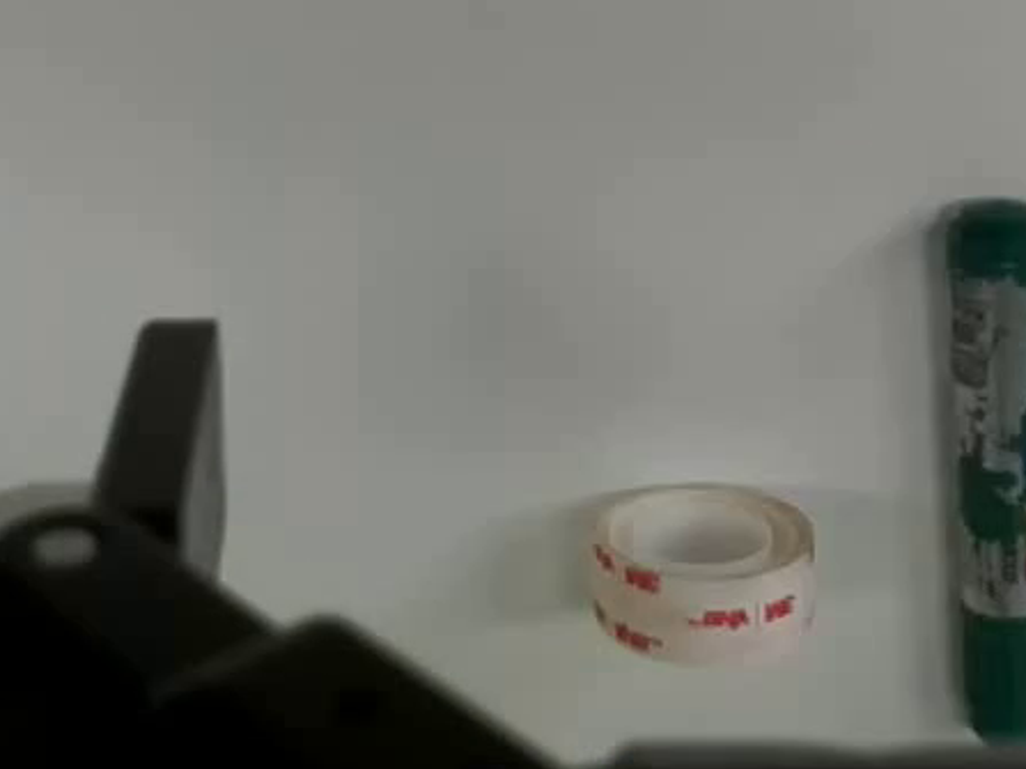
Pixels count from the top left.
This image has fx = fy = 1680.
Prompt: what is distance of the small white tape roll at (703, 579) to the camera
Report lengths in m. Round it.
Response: 0.32 m

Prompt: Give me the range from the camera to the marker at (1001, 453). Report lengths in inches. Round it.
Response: 13 in

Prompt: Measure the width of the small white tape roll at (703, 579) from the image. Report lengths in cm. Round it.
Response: 4 cm

